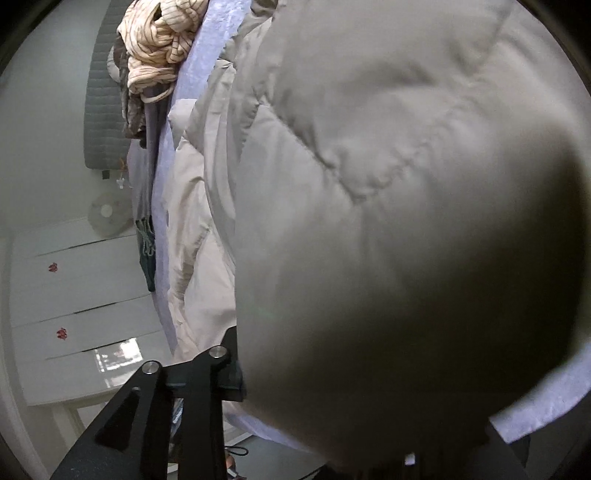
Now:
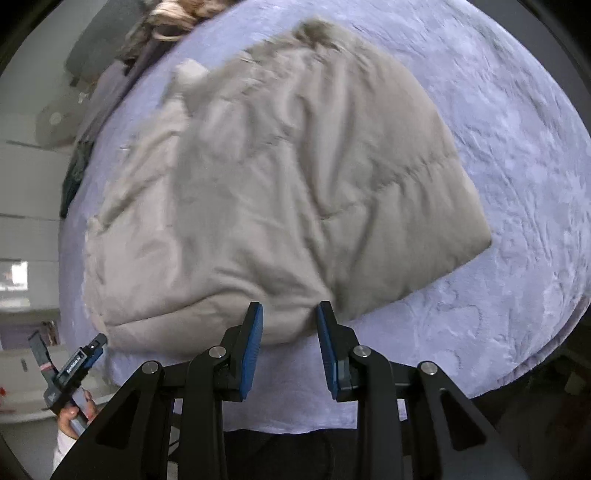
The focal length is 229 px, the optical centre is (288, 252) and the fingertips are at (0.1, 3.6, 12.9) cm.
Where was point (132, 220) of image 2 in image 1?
[197, 289]
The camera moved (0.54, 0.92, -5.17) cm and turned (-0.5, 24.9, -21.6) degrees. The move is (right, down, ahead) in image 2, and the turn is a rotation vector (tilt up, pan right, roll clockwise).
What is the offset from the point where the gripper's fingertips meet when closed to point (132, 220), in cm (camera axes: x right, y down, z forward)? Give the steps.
In image 1: (197, 289)
Lens distortion: too large to triangulate
Depth ≈ 19.4 cm
Right of the camera ≈ -16.1 cm
Down from the camera ≈ -3.2 cm
From the fingertips = (right, down, depth) − fingertips = (-16.1, -3.2, 19.4) − (0.1, 3.6, 12.9) = (-16.2, -6.8, 6.5) cm
Would closing now pinch that exact spot? no
